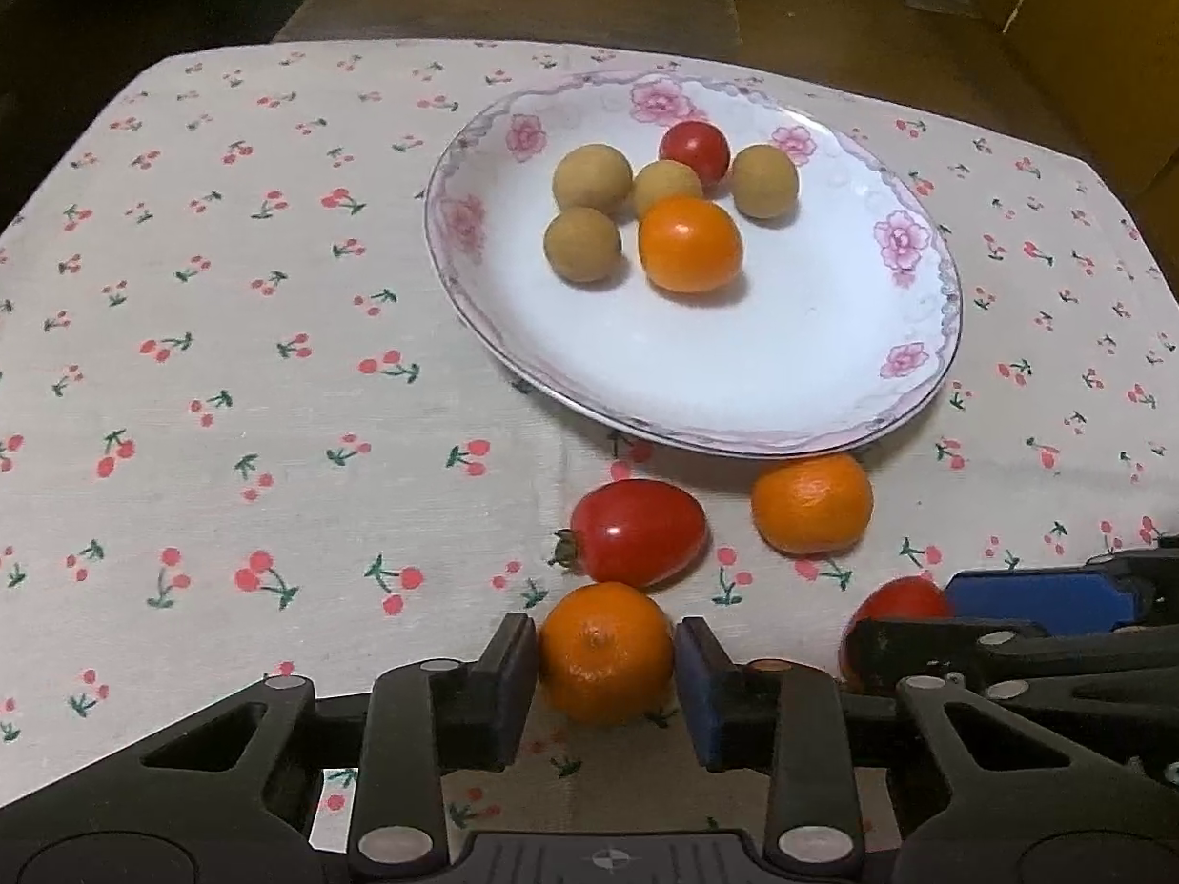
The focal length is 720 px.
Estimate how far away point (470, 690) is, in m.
0.109
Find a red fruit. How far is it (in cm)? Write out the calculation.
Location: (636, 533)
Opposite edges: (570, 522), (705, 542)
Size in the image = √((705 − 570)² + (542 − 522)²) = 136 px
Actual size ≈ 3.7 cm
Distance = focal length × actual size ÷ size in the image = 720 × 3.7 ÷ 136 = 19.6 cm
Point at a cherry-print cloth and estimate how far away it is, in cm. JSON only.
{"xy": [201, 439], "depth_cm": 19.2}
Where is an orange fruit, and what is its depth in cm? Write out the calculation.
Location: (603, 645)
Opposite edges: (605, 583), (605, 724)
Size in the image = 724 − 583 = 141 px
Actual size ≈ 3.1 cm
Distance = focal length × actual size ÷ size in the image = 720 × 3.1 ÷ 141 = 15.8 cm
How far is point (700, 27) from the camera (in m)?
0.377
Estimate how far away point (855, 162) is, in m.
0.262
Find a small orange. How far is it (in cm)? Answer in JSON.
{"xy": [688, 237], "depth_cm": 22.0}
